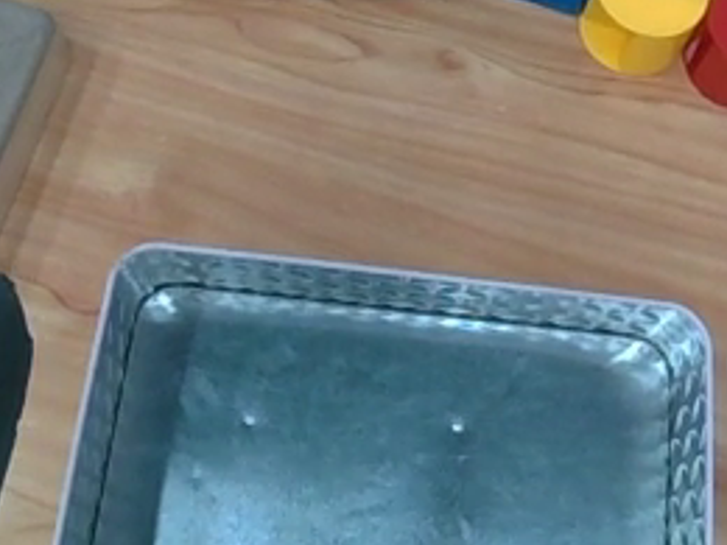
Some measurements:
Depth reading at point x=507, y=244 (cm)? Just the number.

39.4

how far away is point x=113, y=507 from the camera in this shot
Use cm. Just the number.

36.9

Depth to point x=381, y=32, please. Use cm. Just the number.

41.5

